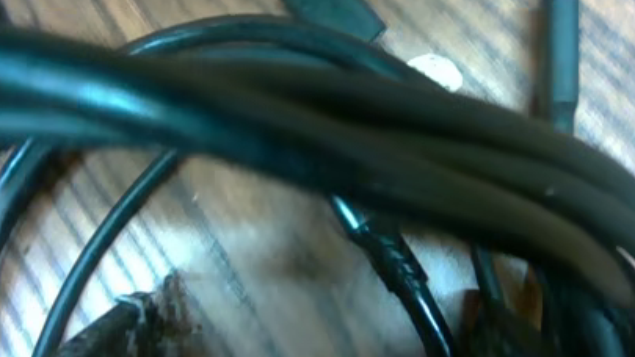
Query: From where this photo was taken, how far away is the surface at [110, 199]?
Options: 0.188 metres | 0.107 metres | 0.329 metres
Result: 0.107 metres
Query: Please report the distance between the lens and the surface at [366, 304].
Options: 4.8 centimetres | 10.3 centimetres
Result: 10.3 centimetres
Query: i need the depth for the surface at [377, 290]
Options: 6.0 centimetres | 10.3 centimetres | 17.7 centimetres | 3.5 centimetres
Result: 10.3 centimetres
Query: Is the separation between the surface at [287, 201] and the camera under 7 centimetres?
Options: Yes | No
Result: No
